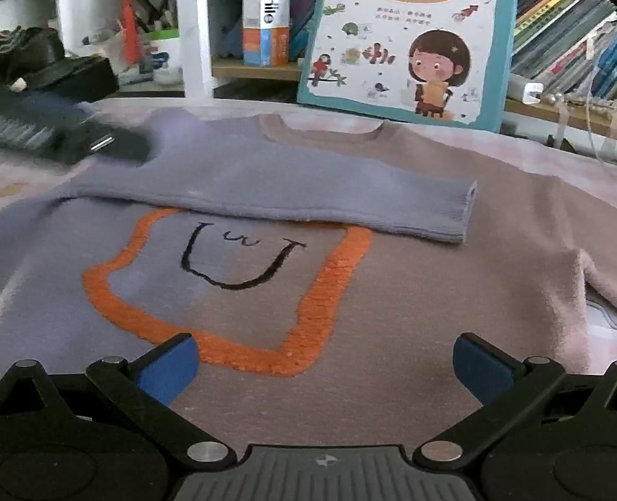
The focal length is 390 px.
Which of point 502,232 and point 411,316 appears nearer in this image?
point 411,316

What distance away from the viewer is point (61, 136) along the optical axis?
0.146 meters

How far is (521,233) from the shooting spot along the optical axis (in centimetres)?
22.9

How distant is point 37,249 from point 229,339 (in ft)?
0.505

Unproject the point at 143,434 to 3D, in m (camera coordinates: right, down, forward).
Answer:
(-0.029, 0.033, 0.061)

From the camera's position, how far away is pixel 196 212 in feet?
0.848

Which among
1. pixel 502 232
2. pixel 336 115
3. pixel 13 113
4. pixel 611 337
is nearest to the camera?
pixel 13 113

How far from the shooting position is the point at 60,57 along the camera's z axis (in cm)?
51.3

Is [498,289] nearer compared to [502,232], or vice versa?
[498,289]

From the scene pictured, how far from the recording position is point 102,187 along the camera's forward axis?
279 millimetres

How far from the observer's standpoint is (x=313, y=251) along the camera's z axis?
22.0 cm

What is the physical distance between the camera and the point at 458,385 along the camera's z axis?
145 millimetres

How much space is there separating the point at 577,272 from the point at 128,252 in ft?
0.813

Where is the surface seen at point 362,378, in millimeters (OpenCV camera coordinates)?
(21, 51, 152)

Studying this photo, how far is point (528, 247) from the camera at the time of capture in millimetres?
212

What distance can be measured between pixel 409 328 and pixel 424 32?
376mm

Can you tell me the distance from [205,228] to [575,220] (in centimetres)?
26.5

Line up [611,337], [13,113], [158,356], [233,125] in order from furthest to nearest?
[233,125] → [611,337] → [13,113] → [158,356]

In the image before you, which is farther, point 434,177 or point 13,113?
point 434,177

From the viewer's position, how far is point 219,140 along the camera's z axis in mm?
357

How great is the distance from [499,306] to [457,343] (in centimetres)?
7.6

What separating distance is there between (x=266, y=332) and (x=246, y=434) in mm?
51

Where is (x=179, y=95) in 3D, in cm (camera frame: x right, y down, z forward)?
(-22.3, -26.3, 62.0)
